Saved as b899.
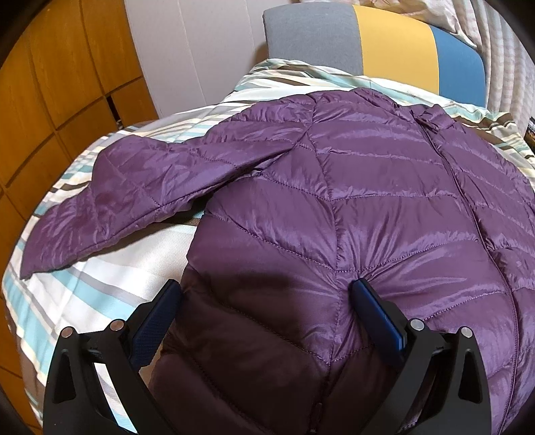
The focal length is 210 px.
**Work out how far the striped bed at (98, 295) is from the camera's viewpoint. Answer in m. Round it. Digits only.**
0.12

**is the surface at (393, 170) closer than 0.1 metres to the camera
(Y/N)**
N

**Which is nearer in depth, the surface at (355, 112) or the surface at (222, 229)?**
surface at (222, 229)

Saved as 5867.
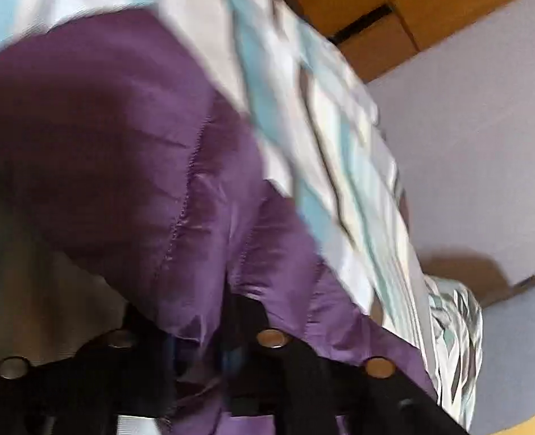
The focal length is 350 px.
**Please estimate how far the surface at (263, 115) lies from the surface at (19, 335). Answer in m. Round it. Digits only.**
0.21

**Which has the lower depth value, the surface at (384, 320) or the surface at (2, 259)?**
surface at (2, 259)

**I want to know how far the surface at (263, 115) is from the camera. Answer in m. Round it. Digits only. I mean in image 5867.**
0.24

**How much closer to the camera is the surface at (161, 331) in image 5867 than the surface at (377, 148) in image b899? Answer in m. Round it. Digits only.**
0.09

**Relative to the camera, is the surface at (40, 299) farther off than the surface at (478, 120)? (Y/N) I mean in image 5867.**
N

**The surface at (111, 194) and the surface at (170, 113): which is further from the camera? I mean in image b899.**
surface at (170, 113)

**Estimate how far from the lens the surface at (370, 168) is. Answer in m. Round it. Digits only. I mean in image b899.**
0.16

